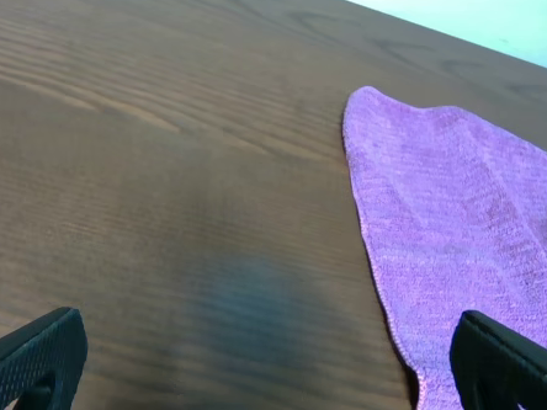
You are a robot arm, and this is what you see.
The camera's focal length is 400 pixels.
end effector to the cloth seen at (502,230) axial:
22.0 cm
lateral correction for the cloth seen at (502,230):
20.4 cm to the right
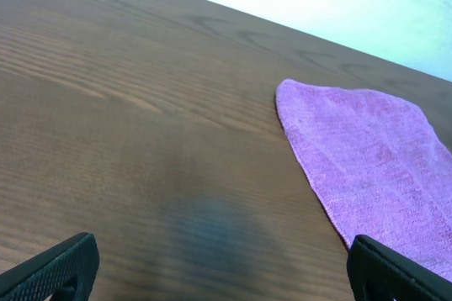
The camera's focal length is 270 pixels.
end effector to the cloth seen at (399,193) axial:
20.8 cm
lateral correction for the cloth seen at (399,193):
22.1 cm to the right
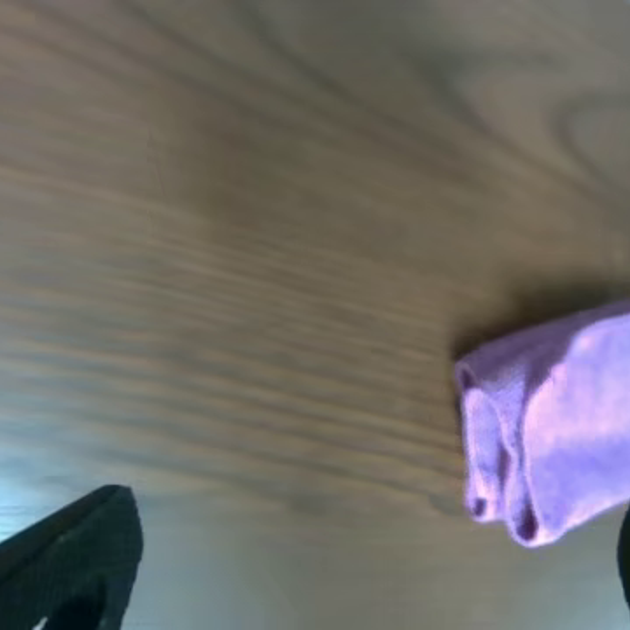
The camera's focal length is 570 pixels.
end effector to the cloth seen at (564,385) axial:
17.9 cm
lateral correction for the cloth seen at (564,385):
9.8 cm to the right
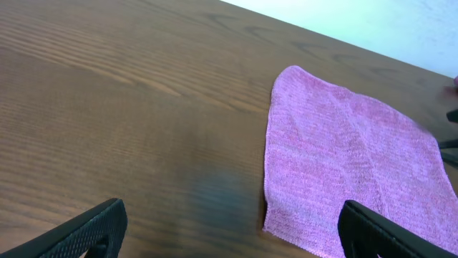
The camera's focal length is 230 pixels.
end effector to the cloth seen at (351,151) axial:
21.3 cm
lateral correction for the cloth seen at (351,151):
17.3 cm to the right
